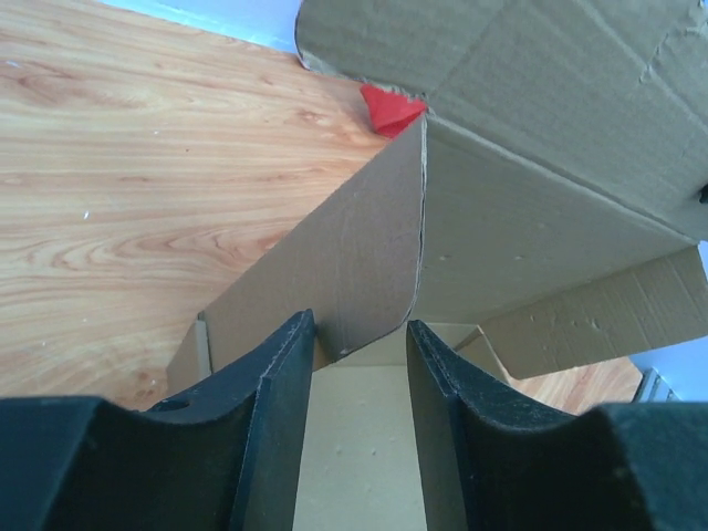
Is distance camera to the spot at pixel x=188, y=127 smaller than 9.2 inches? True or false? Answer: false
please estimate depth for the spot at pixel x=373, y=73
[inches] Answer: 4.3 inches
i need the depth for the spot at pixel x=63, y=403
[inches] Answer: 1.3 inches
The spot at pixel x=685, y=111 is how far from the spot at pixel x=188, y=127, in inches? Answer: 16.0 inches
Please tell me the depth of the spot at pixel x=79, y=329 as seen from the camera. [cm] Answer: 25.9 centimeters
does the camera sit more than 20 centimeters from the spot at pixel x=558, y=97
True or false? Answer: false
